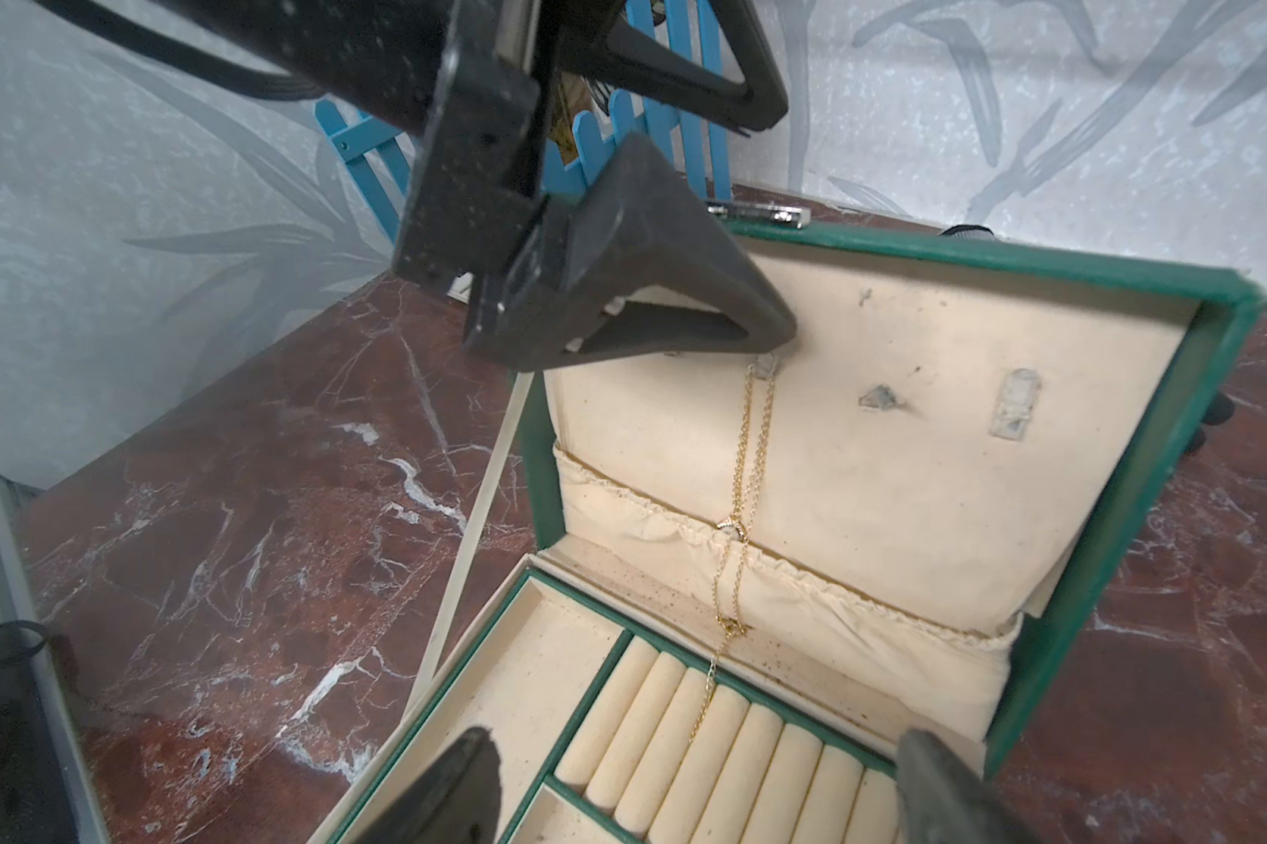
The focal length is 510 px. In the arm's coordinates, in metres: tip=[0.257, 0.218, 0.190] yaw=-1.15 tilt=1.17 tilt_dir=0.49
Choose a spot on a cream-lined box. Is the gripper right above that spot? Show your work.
Cream-lined box: at (993, 383)
Where the gripper would land: (752, 836)
Offset right in the picture ≈ 0.082 m
Offset up in the picture ≈ 0.086 m
Picture right, in the arm's axes = (cos(yaw), sin(yaw)) = (cos(-1.15), sin(-1.15)) = (0.408, -0.913)
Picture up, in the arm's axes = (-sin(yaw), cos(yaw)) = (0.913, 0.408)
Move = offset right · picture right + offset up · picture up = 0.082 · (0.408, -0.913) + 0.086 · (0.913, 0.408) = (0.112, -0.040) m
Goal = tip + move = (0.257, 0.218) + (0.112, -0.040) = (0.369, 0.178) m
Length of the move = √(0.112² + (-0.040)²) = 0.119 m
Lined up (within 0.02 m)? 0.119 ≥ 0.02, so no
